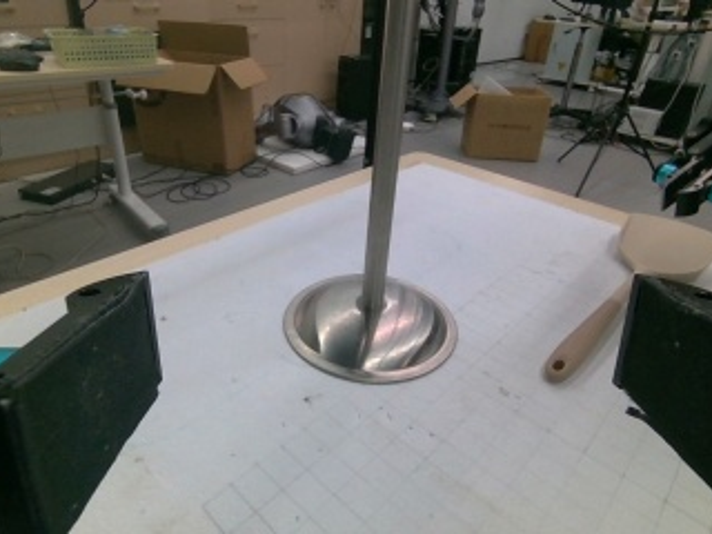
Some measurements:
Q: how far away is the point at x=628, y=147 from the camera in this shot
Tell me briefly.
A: Seen from the camera, the point at x=628, y=147 lies at a depth of 315.6 cm.
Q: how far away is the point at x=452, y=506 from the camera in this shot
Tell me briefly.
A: Seen from the camera, the point at x=452, y=506 lies at a depth of 28.2 cm.
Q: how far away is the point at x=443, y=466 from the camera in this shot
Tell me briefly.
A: Seen from the camera, the point at x=443, y=466 lies at a depth of 30.5 cm.
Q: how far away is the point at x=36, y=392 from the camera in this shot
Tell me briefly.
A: Seen from the camera, the point at x=36, y=392 lies at a depth of 6.0 cm.
